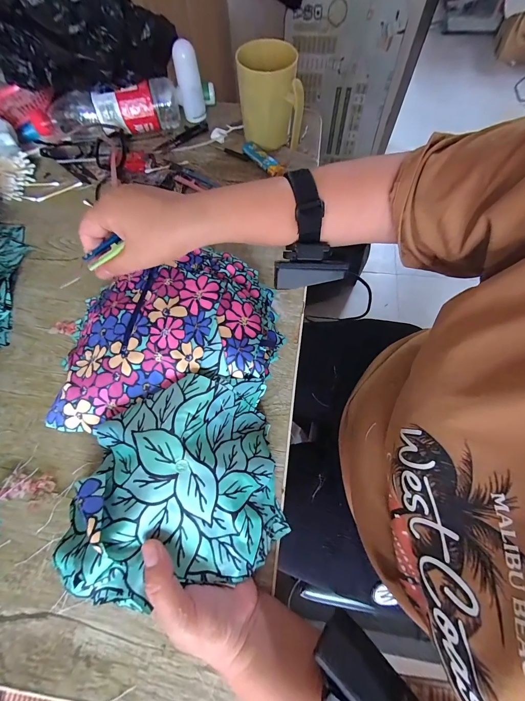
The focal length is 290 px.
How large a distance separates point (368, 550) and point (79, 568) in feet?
0.875

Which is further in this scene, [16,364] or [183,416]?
[16,364]

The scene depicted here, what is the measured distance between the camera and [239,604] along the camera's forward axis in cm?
22.7

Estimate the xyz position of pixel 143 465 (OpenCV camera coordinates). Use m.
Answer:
(-0.091, 0.088, 0.223)

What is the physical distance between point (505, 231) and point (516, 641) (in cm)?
22.3

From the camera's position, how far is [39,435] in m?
0.315

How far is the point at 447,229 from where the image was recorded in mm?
224

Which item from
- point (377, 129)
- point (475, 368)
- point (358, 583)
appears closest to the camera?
point (475, 368)

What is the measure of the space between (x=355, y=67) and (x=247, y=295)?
4.272 feet

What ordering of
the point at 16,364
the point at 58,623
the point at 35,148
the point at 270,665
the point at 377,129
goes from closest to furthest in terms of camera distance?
the point at 270,665, the point at 58,623, the point at 16,364, the point at 35,148, the point at 377,129

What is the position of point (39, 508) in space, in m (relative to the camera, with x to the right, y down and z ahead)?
(-0.221, 0.156, 0.290)

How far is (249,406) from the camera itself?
293mm

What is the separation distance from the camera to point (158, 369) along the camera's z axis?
0.875 ft

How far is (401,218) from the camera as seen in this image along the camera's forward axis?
250mm

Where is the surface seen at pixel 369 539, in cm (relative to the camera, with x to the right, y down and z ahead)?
(11.2, 19.8, 30.7)

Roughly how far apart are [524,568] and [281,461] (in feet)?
0.631

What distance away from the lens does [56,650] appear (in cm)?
25.0

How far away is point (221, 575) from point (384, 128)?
5.327 feet

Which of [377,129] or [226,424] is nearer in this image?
[226,424]

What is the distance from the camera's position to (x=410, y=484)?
216 millimetres

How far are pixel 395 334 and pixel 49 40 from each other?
2.078ft

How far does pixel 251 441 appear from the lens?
0.287 meters

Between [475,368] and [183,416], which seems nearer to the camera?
[475,368]
